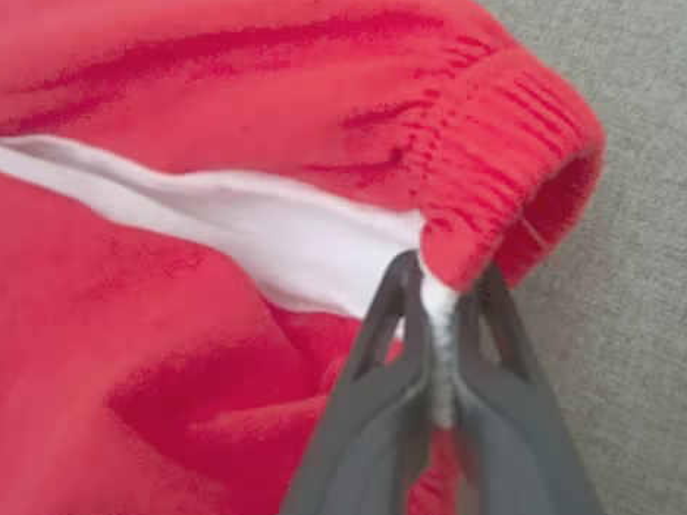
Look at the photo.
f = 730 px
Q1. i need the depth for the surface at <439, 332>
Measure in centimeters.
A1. ~8.8 centimeters

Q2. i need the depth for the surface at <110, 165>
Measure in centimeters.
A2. ~15.7 centimeters

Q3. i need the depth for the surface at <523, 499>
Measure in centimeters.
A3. ~6.7 centimeters

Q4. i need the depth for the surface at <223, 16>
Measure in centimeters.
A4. ~13.4 centimeters

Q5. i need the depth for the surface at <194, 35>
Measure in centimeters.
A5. ~13.8 centimeters

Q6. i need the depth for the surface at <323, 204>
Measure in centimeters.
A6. ~13.4 centimeters

